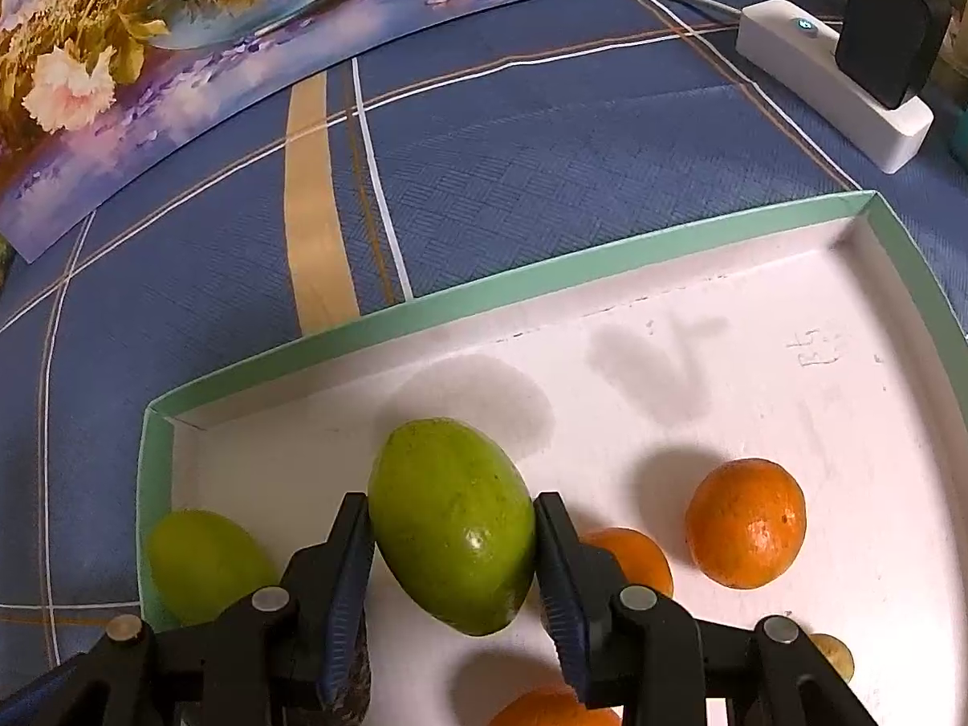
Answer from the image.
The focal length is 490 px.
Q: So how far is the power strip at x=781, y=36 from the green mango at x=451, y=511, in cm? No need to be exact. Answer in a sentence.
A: The green mango at x=451, y=511 lies at a distance from the power strip at x=781, y=36 of about 27 cm.
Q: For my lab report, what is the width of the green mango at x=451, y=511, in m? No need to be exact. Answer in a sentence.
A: To fit around the green mango at x=451, y=511, the fingers should spread 0.04 m.
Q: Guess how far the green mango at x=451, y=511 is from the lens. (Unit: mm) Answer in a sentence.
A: The distance between the lens and the green mango at x=451, y=511 is 97 mm.
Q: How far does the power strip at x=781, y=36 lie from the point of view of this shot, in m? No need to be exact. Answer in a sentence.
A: The depth of the power strip at x=781, y=36 is 0.16 m.
